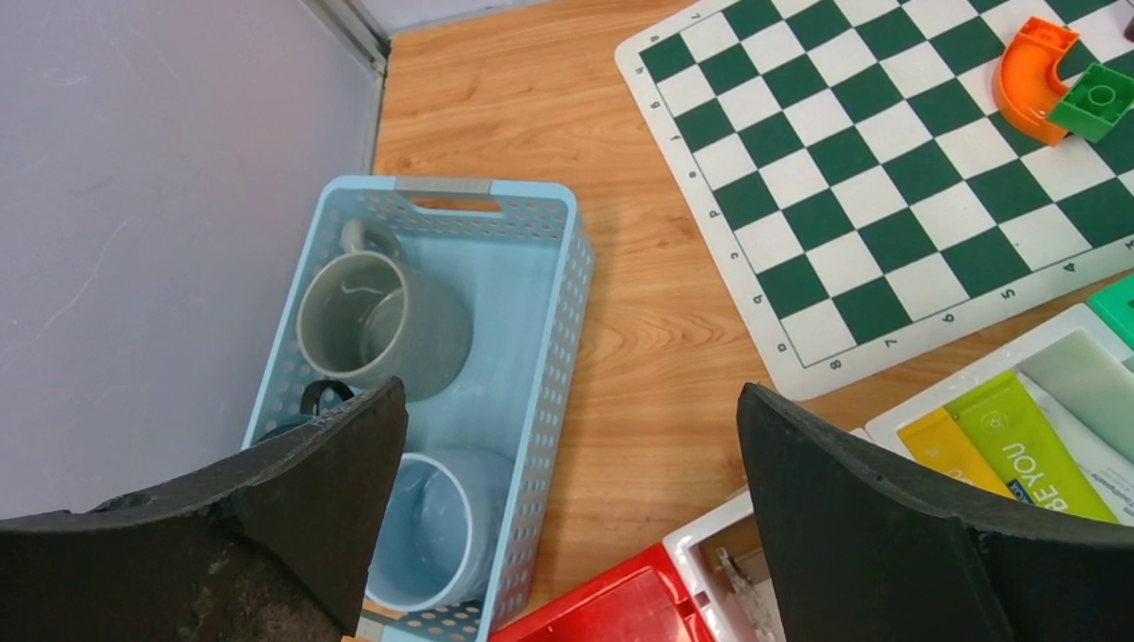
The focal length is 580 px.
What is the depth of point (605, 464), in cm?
40.7
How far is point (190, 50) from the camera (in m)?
0.42
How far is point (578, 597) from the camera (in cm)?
31.4
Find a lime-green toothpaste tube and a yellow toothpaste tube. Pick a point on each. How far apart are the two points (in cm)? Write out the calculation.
Lime-green toothpaste tube: at (998, 415), depth: about 32.0 cm
Yellow toothpaste tube: at (935, 440), depth: about 33.1 cm
Difference across the image: about 3.3 cm
Depth difference = 33.1 - 32.0 = 1.1 cm
Straight-line distance = sqrt(difference across the image^2 + depth difference^2) = sqrt(3.3^2 + 1.1^2) = 3.5 cm
